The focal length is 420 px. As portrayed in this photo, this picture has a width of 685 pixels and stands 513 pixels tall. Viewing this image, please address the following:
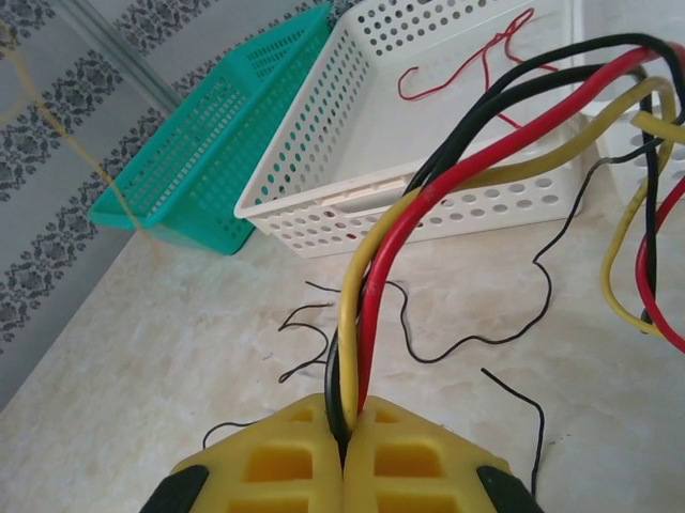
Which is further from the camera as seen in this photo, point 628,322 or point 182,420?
point 182,420

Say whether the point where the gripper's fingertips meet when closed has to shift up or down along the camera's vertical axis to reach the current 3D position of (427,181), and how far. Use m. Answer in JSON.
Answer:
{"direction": "up", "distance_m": 0.049}

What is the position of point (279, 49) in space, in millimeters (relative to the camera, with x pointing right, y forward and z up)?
(-90, 600, 304)

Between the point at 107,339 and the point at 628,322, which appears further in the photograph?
the point at 107,339

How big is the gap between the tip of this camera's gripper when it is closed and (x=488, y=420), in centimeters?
15.3

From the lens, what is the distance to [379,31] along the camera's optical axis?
513 millimetres

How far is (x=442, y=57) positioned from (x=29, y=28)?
2.243 ft

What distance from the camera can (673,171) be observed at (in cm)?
21.1

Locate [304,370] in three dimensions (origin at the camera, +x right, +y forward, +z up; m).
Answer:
(-0.028, 0.313, -0.081)

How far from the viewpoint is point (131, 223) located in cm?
42.3

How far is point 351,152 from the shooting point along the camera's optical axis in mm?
462

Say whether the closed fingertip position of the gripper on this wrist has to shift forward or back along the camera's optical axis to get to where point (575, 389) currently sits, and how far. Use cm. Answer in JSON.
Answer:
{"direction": "forward", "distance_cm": 11.0}

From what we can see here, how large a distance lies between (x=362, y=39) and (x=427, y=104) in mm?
160

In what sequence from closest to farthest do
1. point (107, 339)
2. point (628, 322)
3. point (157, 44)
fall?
point (628, 322), point (107, 339), point (157, 44)

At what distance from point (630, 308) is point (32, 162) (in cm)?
83.5

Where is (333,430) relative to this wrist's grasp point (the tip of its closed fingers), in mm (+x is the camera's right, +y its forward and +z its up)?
(-2, -18, 5)

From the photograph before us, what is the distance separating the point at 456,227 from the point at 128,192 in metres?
0.483

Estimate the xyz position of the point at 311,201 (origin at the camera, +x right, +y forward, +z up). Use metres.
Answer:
(-0.022, 0.298, 0.042)

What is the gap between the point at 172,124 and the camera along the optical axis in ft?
2.029

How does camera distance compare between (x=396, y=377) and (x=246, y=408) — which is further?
(x=246, y=408)

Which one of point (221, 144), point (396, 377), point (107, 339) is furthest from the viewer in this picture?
point (107, 339)

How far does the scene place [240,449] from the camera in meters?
0.069

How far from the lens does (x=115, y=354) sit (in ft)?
1.656

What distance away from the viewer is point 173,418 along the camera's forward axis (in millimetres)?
367

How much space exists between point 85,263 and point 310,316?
1.939 ft

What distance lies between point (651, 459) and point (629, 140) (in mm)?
143

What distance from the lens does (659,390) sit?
184mm
